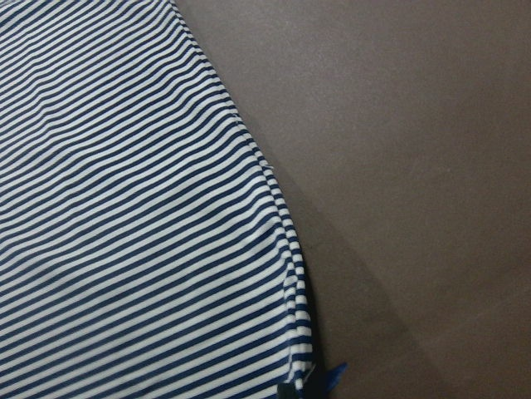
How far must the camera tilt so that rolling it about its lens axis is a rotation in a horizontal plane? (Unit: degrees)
about 20 deg

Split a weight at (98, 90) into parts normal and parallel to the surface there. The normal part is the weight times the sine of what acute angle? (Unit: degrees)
about 89 deg

